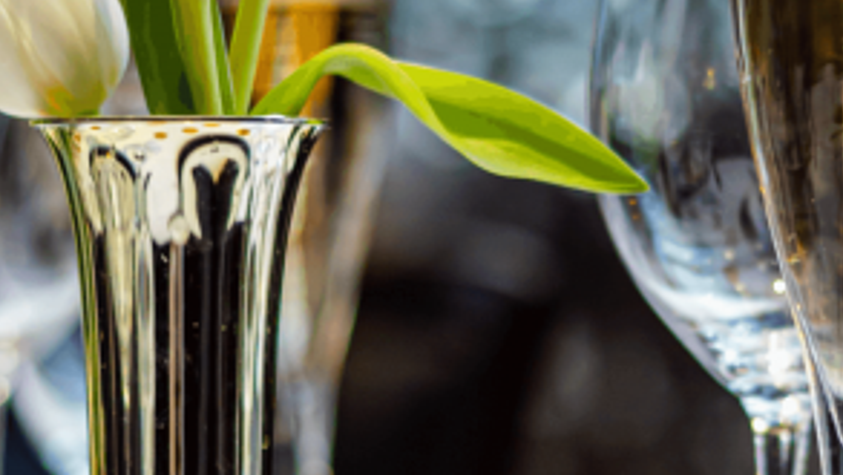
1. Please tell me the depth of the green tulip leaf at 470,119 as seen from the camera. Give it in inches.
22.6
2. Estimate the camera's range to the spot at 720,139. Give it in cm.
64.4
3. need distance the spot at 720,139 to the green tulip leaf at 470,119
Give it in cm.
9.1
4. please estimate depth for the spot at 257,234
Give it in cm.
55.0
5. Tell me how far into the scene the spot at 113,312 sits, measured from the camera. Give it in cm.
54.2
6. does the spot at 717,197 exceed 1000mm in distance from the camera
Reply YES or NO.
NO
